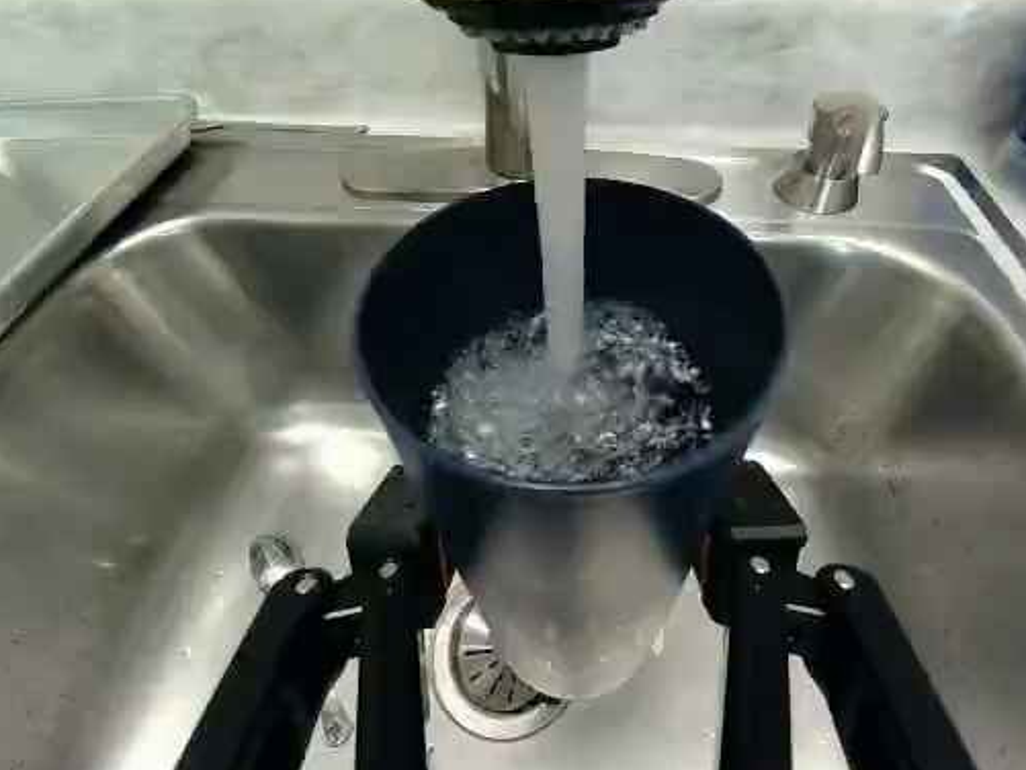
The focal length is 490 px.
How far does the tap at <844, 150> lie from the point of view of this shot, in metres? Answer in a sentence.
The camera depth at the tap at <844, 150> is 0.282 metres.

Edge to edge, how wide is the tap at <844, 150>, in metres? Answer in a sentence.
The tap at <844, 150> is roughly 0.045 metres across.

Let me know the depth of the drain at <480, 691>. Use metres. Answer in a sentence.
From the lens, the drain at <480, 691> is about 0.333 metres away.

